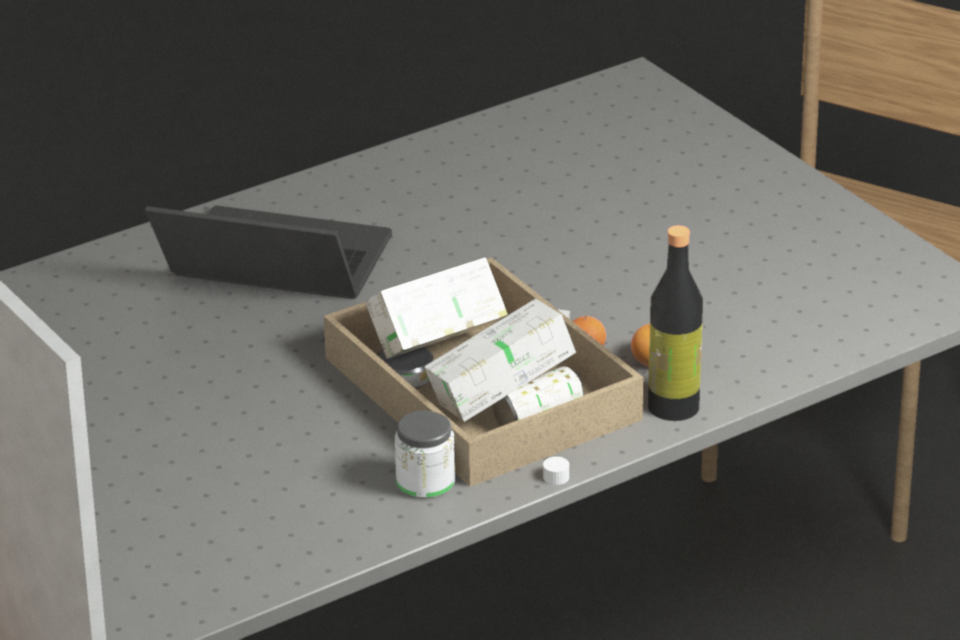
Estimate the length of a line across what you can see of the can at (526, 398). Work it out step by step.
True size ~ 13.3 cm
Endpoints: (493, 411), (578, 379)
Size in pixels = sqrt((578 - 493)**2 + (411 - 379)**2) = 91 px
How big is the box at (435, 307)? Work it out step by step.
True size ~ 19.4 cm
Endpoints: (375, 328), (496, 287)
Size in pixels = sqrt((496 - 375)**2 + (328 - 287)**2) = 128 px
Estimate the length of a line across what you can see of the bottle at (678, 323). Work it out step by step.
True size ~ 7.3 cm
Endpoints: (650, 322), (701, 324)
Size in pixels = sqrt((701 - 650)**2 + (324 - 322)**2) = 51 px
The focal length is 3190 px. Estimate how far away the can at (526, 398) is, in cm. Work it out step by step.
Depth = focal length * true size / size in pixels = 3190 * 13.3 / 91 = 466.2 cm
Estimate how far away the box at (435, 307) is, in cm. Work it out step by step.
Depth = focal length * true size / size in pixels = 3190 * 19.4 / 128 = 483.5 cm
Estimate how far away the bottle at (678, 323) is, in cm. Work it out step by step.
Depth = focal length * true size / size in pixels = 3190 * 7.3 / 51 = 456.6 cm
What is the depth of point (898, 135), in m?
6.962
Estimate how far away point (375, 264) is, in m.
5.021
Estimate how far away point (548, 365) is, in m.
4.606
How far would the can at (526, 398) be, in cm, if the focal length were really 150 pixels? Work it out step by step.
Depth = focal length * true size / size in pixels = 150 * 13.3 / 91 = 21.9 cm
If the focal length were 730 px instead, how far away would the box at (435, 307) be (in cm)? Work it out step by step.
Depth = focal length * true size / size in pixels = 730 * 19.4 / 128 = 110.6 cm
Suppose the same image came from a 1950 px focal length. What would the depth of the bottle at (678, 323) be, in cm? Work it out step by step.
Depth = focal length * true size / size in pixels = 1950 * 7.3 / 51 = 279.1 cm
